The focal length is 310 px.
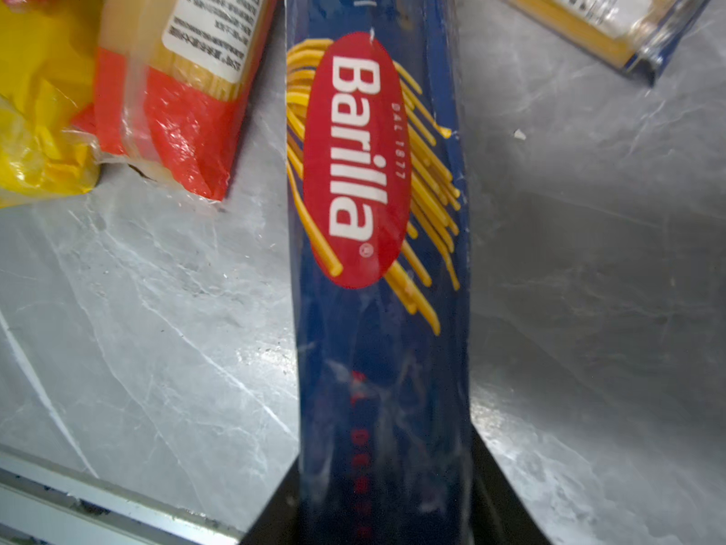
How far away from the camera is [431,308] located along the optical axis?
0.243 ft

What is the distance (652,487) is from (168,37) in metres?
0.305

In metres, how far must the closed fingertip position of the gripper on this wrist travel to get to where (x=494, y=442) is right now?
0.090

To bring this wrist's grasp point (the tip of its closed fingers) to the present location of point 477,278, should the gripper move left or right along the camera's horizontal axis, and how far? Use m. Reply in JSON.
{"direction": "right", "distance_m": 0.052}

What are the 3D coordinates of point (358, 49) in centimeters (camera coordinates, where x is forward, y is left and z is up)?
(9.5, 0.1, 6.7)

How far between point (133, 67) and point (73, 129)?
54mm

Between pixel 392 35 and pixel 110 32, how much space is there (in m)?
0.148

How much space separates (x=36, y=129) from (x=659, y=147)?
310 mm

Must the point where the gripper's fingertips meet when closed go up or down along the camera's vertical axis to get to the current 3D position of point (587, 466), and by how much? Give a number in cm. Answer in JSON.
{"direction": "down", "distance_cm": 4.3}

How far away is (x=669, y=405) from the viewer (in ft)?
0.448

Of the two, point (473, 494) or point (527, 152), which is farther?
point (527, 152)

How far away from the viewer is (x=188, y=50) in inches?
5.80

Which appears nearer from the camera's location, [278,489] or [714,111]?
[278,489]

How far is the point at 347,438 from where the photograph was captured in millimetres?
64

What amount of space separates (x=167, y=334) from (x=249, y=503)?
0.101 m

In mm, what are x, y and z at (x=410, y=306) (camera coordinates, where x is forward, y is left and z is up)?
(72, -12, -7)

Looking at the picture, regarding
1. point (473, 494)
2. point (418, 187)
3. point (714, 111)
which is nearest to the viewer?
point (473, 494)

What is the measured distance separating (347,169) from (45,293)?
22.9 centimetres

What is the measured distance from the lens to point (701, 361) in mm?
133

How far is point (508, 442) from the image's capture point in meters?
0.152

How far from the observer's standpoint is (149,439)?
0.194m

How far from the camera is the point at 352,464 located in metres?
0.063

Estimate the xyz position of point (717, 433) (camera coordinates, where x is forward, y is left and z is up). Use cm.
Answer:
(13.2, -17.0, -7.3)

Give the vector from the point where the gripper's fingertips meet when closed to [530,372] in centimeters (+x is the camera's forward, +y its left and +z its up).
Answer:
(5.4, -7.8, 0.0)

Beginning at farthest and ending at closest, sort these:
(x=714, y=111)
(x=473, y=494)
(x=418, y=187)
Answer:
(x=714, y=111) > (x=418, y=187) > (x=473, y=494)

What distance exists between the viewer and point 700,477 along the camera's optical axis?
0.134 metres

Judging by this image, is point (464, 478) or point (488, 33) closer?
point (464, 478)
